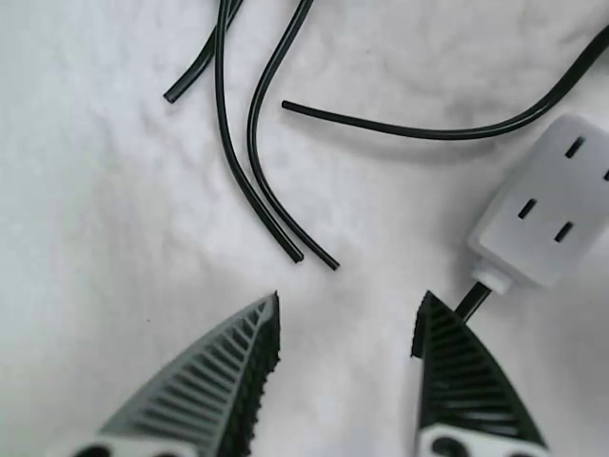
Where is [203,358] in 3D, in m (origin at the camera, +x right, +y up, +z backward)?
(-0.023, -0.029, -0.098)

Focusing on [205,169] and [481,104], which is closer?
[481,104]

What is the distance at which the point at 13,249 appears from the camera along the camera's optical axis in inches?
7.77

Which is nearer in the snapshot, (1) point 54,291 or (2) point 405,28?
(2) point 405,28

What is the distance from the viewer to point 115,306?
18.2 centimetres

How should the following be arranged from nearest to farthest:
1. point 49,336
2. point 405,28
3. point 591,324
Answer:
point 591,324, point 405,28, point 49,336

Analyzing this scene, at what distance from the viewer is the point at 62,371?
7.31 inches

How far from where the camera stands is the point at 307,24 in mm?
171

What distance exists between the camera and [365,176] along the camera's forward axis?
160mm

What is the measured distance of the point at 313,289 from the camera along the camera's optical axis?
162 millimetres

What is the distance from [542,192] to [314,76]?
92mm

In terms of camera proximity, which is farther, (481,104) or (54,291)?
(54,291)

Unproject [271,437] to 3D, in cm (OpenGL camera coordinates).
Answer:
(-1.3, -7.8, -16.1)

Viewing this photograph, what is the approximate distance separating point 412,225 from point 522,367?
0.193 feet

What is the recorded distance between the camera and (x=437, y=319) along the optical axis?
0.360 ft

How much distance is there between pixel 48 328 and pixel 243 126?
12.3 cm

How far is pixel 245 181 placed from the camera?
0.165 m

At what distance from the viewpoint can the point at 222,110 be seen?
0.544 feet

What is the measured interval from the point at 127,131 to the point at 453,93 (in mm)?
135

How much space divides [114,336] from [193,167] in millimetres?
78

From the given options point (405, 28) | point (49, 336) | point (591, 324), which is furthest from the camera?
point (49, 336)

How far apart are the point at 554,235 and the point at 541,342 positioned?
0.128 feet

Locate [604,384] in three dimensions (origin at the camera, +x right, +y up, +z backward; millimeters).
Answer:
(95, -49, -136)
